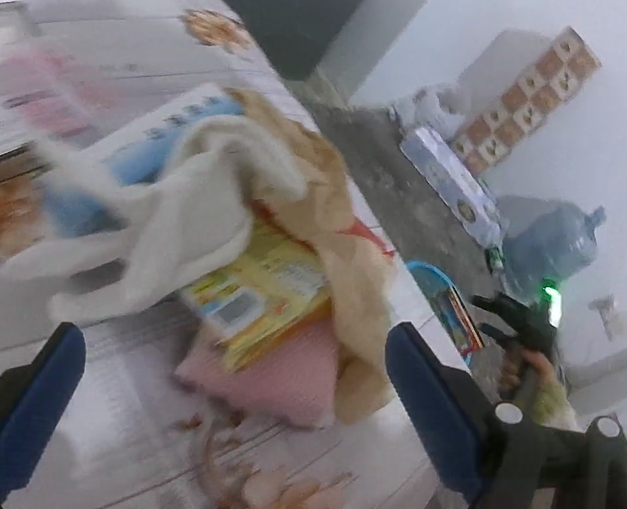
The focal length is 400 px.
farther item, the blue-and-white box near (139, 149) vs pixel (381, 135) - pixel (381, 135)
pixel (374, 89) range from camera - 138 centimetres
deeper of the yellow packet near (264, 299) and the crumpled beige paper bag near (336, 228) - the crumpled beige paper bag
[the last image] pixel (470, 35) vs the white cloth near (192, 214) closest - the white cloth near (192, 214)
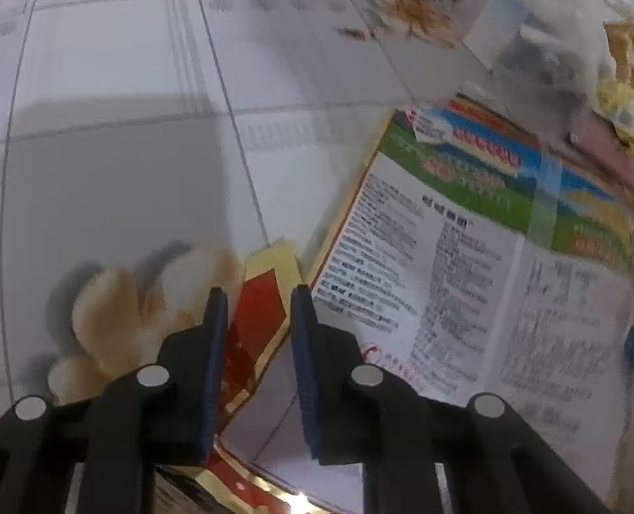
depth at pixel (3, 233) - 11 centimetres
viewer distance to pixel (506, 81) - 24 centimetres
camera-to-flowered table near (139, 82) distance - 15 centimetres
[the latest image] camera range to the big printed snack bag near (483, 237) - 14 centimetres
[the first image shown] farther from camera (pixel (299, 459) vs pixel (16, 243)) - pixel (299, 459)
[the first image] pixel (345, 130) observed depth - 130 centimetres
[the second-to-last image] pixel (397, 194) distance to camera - 128 centimetres
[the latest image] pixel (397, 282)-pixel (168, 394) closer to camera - pixel (168, 394)
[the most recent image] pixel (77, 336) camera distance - 11 centimetres
